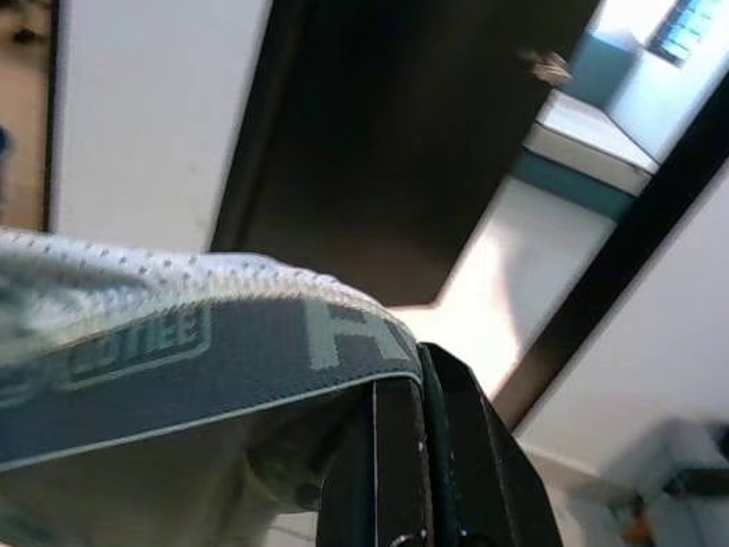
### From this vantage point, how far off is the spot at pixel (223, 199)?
Around 114.6 centimeters.

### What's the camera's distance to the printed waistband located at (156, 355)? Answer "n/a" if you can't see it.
10.3 centimeters.

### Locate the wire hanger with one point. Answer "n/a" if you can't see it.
n/a

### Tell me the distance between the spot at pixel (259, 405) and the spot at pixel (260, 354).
I'd say 0.9 centimeters.

